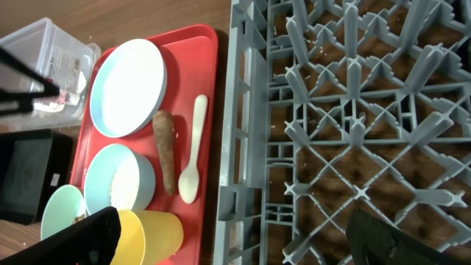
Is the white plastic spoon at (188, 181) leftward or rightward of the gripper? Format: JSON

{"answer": "left"}

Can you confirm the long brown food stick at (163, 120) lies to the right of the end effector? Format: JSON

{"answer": false}

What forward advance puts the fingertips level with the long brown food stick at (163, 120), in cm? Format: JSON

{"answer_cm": 25.6}

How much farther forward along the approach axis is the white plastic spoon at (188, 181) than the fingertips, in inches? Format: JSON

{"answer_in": 8.0}

